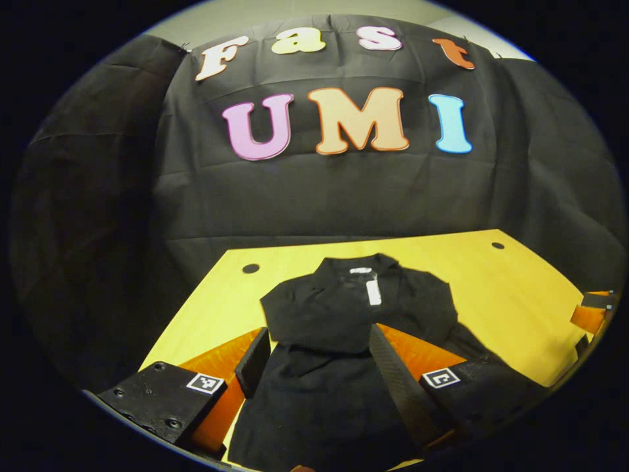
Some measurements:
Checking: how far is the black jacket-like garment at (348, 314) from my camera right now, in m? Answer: The depth is 0.34 metres.
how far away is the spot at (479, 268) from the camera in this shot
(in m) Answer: I'd say 0.42 metres.
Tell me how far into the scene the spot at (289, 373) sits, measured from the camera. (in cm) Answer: Estimated at 22 centimetres.
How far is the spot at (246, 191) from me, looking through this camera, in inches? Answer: About 30 inches from the camera.
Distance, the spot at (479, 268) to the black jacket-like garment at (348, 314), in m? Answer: Close to 0.40 metres.
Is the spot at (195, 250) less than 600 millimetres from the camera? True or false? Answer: false
